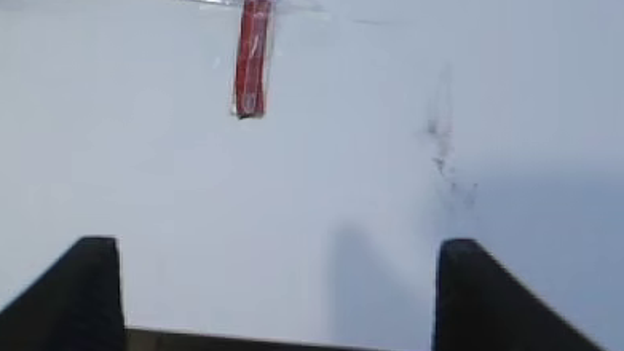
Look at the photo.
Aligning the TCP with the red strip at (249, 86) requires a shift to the left.
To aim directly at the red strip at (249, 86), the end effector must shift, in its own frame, down.
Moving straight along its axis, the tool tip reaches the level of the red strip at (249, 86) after 17 cm.
